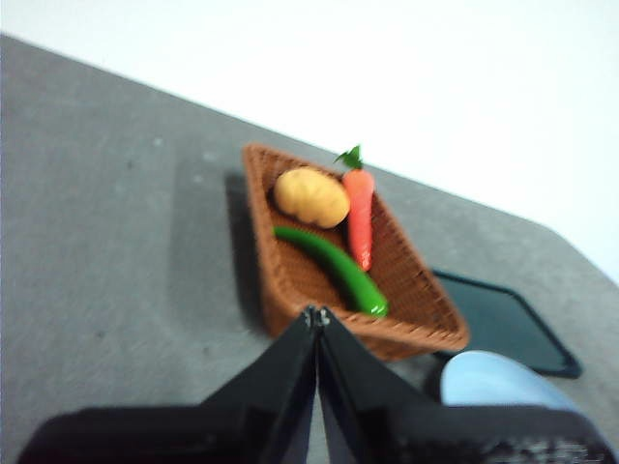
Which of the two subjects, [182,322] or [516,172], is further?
[516,172]

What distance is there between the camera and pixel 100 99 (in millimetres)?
578

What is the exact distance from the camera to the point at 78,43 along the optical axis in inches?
25.21

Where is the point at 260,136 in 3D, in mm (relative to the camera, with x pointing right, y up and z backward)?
(-95, 163, -743)

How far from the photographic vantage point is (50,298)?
298 millimetres

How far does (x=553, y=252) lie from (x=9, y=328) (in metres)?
1.016

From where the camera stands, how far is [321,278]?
0.450 meters

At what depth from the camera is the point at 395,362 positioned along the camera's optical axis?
412 mm

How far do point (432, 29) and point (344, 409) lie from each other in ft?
2.651

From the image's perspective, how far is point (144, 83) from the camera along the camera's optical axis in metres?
0.695

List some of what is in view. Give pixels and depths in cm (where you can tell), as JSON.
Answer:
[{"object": "wicker basket", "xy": [290, 281]}, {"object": "yellow-orange fruit", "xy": [311, 196], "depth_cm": 49.6}, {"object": "pepper", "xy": [334, 267], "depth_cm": 43.9}]

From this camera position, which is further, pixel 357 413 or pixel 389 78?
pixel 389 78

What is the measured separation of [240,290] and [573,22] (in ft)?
2.690

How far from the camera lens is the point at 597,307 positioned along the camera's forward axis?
32.02 inches

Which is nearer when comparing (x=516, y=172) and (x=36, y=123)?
(x=36, y=123)

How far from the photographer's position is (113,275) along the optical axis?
33.9 cm

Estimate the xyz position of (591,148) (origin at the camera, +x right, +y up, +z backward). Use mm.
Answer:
(629, 194, -1011)

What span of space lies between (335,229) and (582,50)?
681mm
